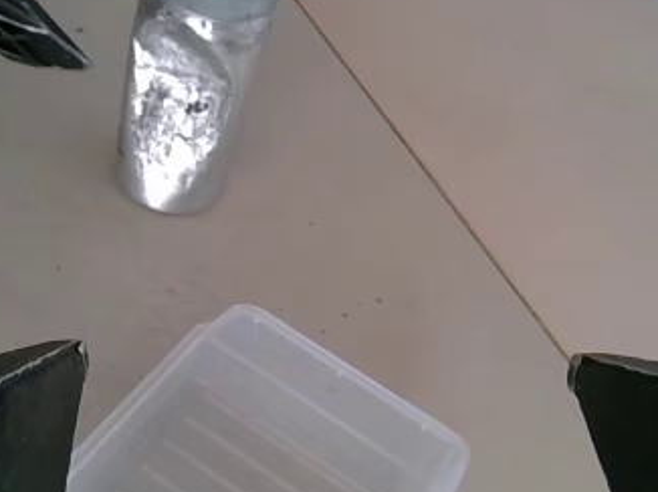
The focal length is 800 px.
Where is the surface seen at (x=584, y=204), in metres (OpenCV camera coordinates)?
(0.145, -0.023, 0.473)

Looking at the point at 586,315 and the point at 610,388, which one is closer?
the point at 610,388

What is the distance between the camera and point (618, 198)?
0.490 meters

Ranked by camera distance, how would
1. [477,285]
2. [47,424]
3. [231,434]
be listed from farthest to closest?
[477,285] > [231,434] > [47,424]

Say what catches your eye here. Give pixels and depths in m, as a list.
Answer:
- jar (186, 105): 0.318 m

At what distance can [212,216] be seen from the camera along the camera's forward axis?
36.3 centimetres

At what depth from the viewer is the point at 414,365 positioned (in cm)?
34.1

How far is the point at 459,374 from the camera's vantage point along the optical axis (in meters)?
0.347

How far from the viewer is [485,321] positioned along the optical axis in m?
0.376

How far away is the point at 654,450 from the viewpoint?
86 millimetres

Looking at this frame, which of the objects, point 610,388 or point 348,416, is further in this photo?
point 348,416

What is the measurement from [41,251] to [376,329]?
144mm

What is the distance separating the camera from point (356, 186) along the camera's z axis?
414 mm

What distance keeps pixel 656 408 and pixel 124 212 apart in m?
0.288

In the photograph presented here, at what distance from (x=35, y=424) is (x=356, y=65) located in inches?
17.27

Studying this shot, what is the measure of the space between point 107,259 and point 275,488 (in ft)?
0.385

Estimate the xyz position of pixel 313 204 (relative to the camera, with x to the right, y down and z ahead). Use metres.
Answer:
(-0.008, -0.020, 0.393)

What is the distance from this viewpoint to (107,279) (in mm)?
317
